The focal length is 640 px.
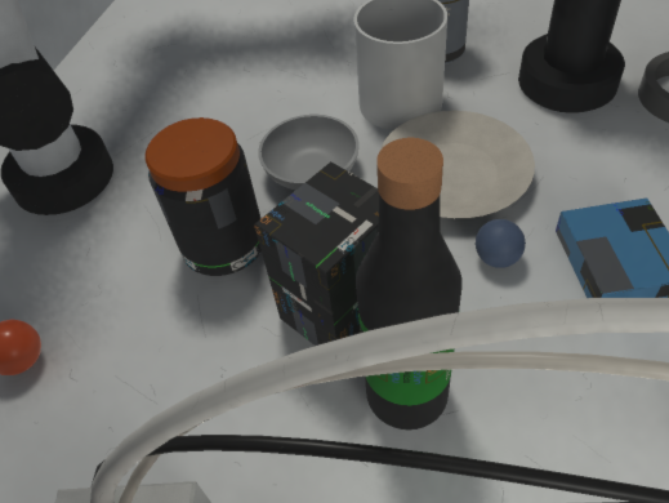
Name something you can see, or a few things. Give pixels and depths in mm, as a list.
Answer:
- box (624,252): 495 mm
- bottle (407,277): 325 mm

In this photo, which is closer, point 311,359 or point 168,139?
point 311,359

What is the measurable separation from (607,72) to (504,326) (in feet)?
1.67

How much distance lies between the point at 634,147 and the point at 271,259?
381 millimetres

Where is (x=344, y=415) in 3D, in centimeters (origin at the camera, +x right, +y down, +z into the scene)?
(0.7, 11.8, 45.9)

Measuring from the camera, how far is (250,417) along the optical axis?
464 mm

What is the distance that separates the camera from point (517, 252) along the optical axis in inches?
19.81

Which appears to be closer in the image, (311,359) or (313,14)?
(311,359)

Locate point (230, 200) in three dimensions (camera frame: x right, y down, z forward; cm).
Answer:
(-7.9, -3.9, 48.2)

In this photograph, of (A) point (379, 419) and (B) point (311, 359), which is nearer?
(B) point (311, 359)

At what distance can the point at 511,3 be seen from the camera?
2.535ft

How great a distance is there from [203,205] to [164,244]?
120 millimetres

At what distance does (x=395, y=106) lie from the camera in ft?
2.04

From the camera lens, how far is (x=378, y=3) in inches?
24.44

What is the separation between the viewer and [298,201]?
0.43 metres

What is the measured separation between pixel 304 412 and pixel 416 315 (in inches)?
6.47

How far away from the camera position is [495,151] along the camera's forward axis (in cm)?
60.4

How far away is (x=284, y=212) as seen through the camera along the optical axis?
0.43m
